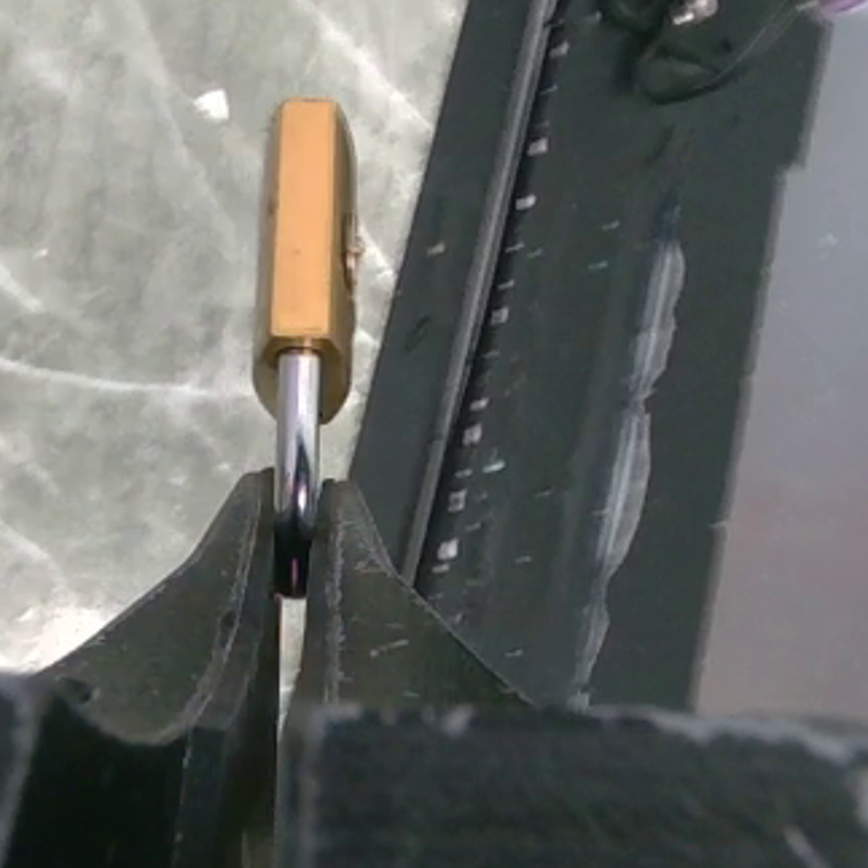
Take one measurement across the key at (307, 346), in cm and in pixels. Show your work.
Real size ≈ 1.1 cm
Opposite edges: (257, 343), (351, 349)
Size in pixels = √((351 − 257)² + (349 − 343)²) = 94 px
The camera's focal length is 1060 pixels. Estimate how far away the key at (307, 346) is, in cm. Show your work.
Distance from the camera = focal length × real size ÷ size in pixels = 1060 × 1.1 ÷ 94 = 12.4 cm
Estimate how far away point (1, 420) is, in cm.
28.4
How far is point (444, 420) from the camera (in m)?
0.349
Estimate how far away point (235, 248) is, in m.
0.316
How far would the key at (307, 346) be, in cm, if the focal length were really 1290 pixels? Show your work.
Distance from the camera = focal length × real size ÷ size in pixels = 1290 × 1.1 ÷ 94 = 15.1 cm
